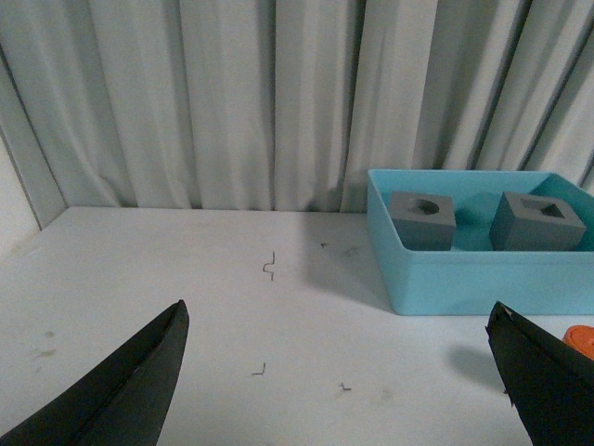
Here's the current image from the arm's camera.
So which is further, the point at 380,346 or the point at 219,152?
The point at 219,152
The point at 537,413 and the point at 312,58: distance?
521 millimetres
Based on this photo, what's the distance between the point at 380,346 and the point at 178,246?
340 millimetres
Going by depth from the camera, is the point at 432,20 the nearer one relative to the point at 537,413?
No
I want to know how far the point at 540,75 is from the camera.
525 millimetres
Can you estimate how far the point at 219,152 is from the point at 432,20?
362 millimetres
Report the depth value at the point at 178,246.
582 millimetres
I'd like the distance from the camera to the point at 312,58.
520 millimetres
